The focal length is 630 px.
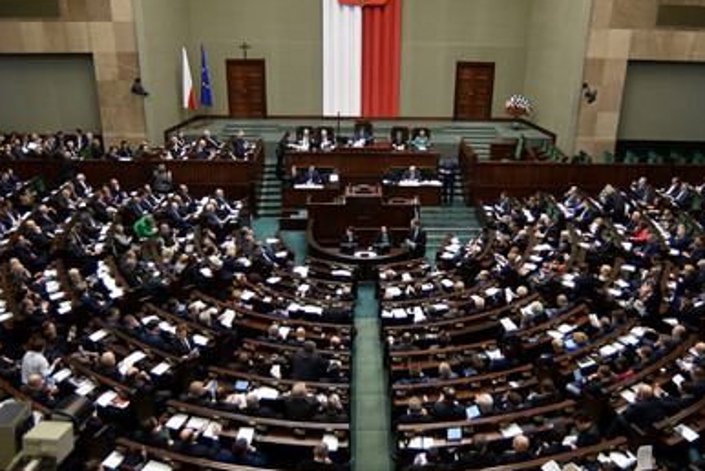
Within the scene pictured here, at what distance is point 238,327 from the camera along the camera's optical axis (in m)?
10.1

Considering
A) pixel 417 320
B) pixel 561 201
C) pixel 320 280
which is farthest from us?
pixel 561 201

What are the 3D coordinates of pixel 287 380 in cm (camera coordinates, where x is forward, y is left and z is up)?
(838, 84, -187)

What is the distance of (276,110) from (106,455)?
1625 centimetres

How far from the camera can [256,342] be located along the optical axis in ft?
30.1

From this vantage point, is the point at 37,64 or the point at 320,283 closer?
the point at 320,283

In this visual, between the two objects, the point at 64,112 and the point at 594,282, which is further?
the point at 64,112

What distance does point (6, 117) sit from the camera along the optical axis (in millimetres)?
19375

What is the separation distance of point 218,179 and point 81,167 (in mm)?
3529

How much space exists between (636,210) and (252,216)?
934cm

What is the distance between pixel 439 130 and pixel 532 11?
519cm

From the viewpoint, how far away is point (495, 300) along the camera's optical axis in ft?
34.5

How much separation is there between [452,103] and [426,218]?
7480mm

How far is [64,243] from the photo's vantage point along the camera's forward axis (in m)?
12.2

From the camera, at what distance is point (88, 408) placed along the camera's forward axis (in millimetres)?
2032

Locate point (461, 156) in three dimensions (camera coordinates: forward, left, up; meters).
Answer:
(18.15, -3.15, 2.31)

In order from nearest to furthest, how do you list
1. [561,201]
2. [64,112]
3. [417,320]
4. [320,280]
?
[417,320], [320,280], [561,201], [64,112]

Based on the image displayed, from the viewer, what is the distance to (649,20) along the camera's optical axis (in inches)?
677

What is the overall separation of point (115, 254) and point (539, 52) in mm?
14782

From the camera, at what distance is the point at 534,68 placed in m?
20.8

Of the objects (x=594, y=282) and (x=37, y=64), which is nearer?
(x=594, y=282)

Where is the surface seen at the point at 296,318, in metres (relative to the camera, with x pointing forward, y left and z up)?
(10.36, 0.89, -1.33)

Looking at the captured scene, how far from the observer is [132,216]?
45.7 ft
